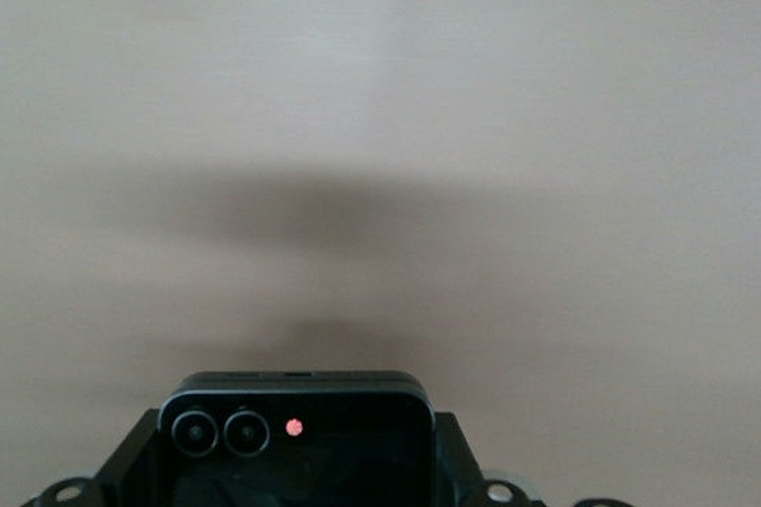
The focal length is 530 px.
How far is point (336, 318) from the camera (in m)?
0.24
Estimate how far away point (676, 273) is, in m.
0.23
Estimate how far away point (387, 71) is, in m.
0.22
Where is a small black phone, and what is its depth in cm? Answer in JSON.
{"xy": [315, 460], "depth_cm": 13.3}
